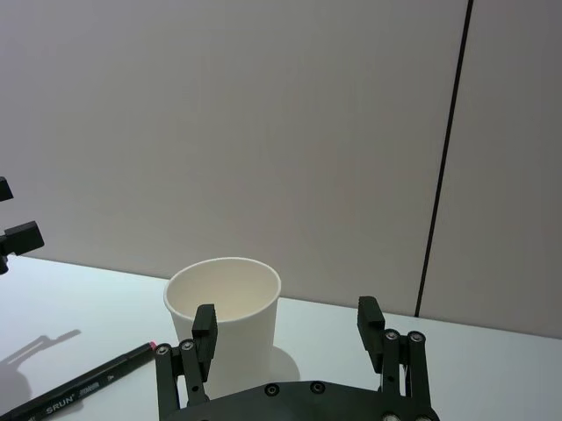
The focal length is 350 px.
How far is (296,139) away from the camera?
1.218ft

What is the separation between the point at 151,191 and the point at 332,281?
0.838 feet

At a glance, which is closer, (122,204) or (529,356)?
(529,356)

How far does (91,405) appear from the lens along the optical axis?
32.0cm

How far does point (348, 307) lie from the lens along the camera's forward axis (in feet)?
1.396

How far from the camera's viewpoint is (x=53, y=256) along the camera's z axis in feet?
1.726

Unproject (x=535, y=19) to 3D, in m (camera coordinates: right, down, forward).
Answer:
(0.210, -0.158, 0.283)

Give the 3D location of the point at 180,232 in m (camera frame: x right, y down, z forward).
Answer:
(-0.130, 0.029, 0.454)

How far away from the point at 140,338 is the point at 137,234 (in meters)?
0.143

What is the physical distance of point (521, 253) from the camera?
359mm

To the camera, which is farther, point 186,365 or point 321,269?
point 321,269

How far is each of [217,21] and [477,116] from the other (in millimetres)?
268

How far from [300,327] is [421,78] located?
0.951ft

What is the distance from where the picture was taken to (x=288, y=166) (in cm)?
38.5

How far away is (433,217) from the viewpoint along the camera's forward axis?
37.0 centimetres

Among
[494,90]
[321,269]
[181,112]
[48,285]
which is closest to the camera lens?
[494,90]

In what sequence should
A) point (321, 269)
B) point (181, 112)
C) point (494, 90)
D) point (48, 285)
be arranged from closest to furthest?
point (494, 90) < point (181, 112) < point (321, 269) < point (48, 285)

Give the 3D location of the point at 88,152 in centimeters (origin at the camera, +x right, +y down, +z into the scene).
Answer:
(-24.4, -7.5, 43.8)

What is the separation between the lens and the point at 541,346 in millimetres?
347

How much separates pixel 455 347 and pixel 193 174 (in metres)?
0.346

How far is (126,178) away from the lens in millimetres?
440

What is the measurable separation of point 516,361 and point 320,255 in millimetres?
221

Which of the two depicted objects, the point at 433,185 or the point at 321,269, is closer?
the point at 433,185
